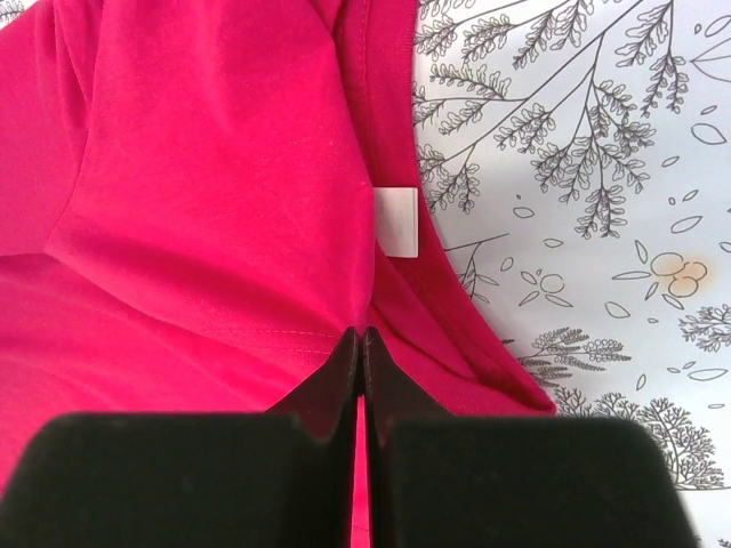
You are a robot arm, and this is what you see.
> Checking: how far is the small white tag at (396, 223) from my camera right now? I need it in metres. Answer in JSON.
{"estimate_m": 0.168}
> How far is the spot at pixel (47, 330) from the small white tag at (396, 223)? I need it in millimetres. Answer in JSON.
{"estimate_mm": 221}
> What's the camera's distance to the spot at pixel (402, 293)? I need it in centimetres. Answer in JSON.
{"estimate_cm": 17.4}
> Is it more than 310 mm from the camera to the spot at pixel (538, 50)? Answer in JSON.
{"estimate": false}
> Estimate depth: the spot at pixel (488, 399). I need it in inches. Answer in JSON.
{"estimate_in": 7.0}
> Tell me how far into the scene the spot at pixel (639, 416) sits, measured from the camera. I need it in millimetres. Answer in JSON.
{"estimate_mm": 173}
